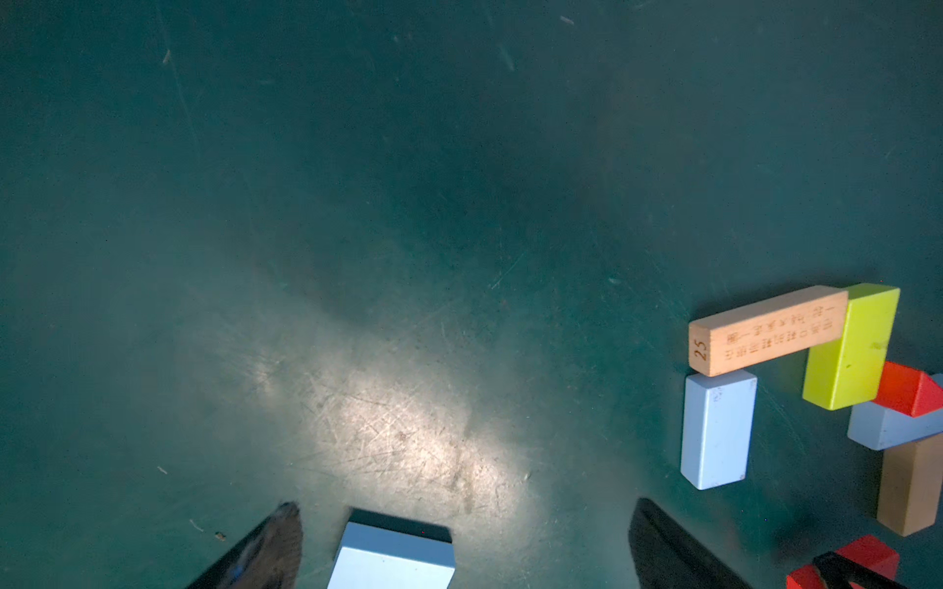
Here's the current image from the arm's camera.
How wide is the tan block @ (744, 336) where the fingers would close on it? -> approx. 28 mm
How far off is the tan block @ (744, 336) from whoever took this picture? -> approx. 161 mm
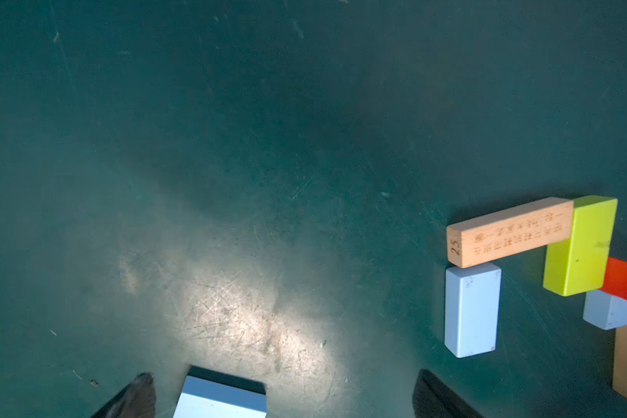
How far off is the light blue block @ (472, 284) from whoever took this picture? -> approx. 170 mm
